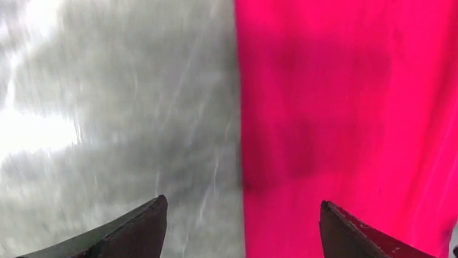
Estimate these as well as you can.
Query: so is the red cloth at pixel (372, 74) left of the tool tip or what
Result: No.
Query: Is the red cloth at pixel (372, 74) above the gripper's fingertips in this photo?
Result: Yes.
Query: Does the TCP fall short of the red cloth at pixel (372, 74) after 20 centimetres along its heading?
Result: No.
